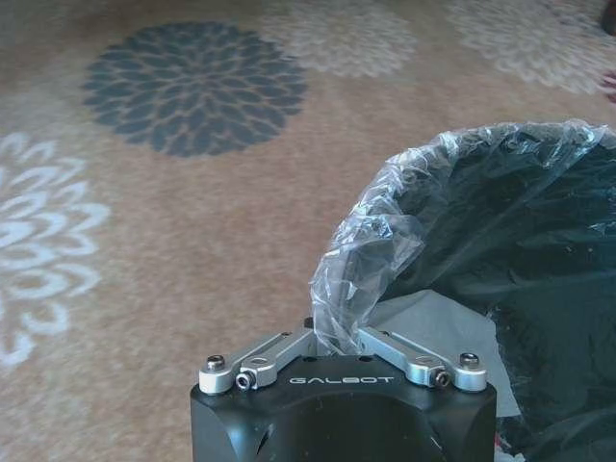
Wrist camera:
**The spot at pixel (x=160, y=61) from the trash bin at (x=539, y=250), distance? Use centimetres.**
68.9 cm

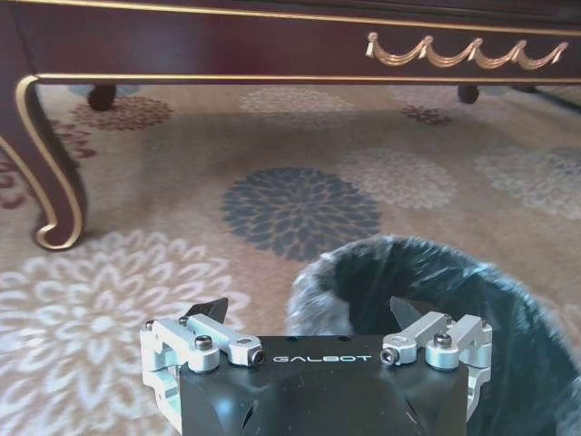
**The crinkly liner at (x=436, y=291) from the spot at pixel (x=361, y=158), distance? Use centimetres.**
75.8 cm

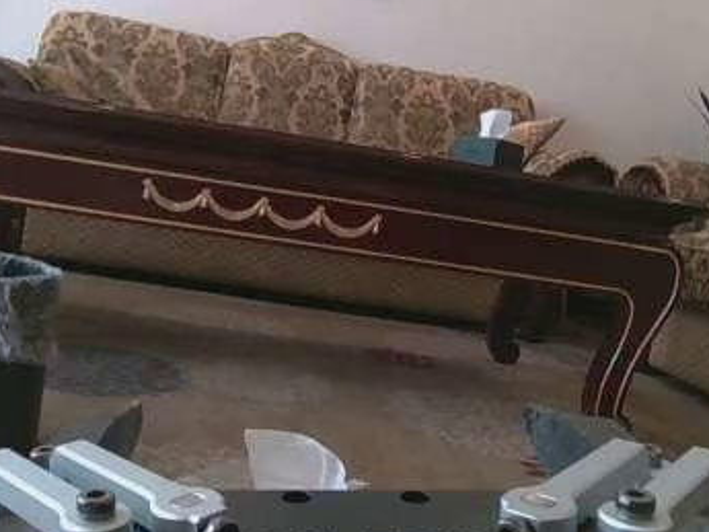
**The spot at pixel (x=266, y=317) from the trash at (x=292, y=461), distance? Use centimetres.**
143.9 cm

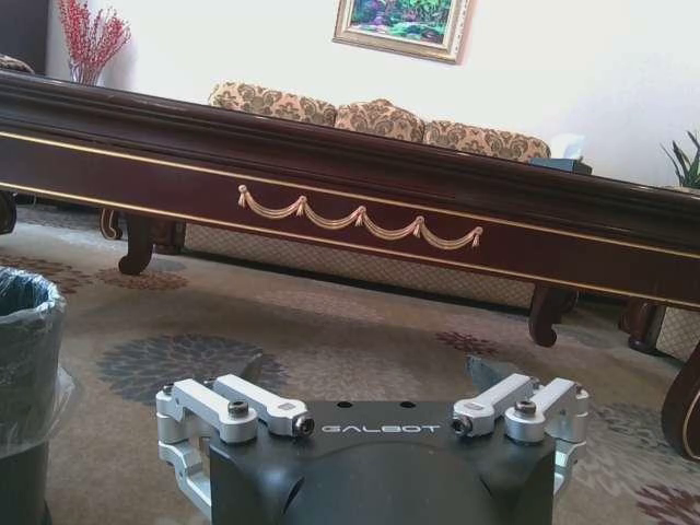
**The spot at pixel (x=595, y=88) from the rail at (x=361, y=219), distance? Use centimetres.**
267.6 cm

